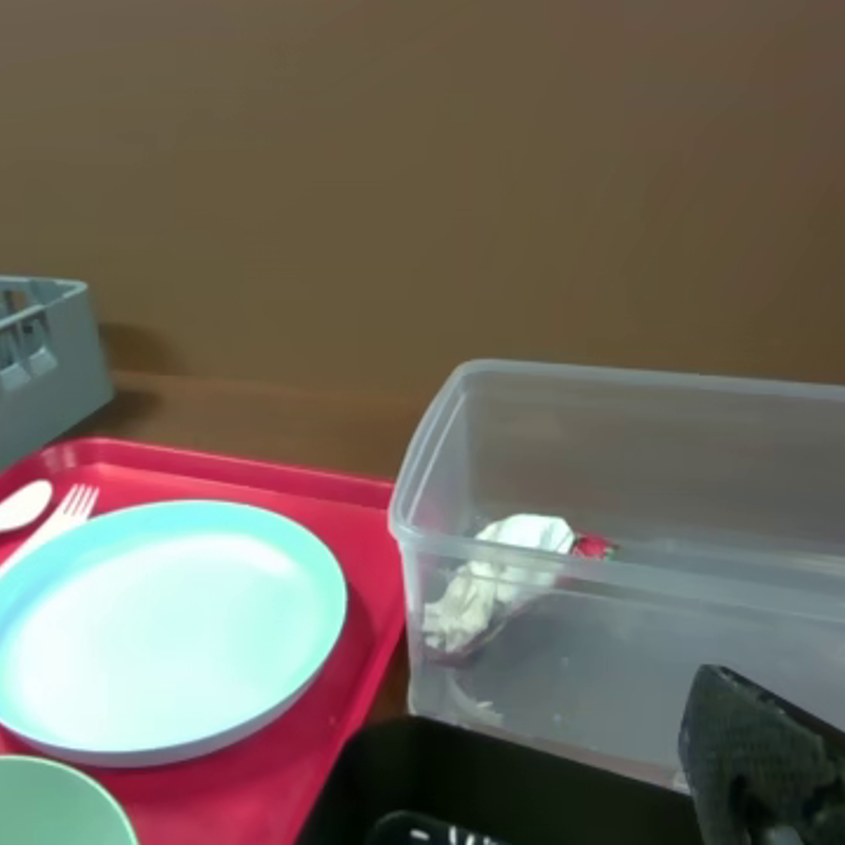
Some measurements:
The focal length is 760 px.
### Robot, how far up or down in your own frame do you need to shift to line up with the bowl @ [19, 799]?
6 inches down

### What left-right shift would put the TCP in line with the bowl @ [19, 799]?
4 inches left

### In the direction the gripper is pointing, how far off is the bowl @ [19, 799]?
~4 inches

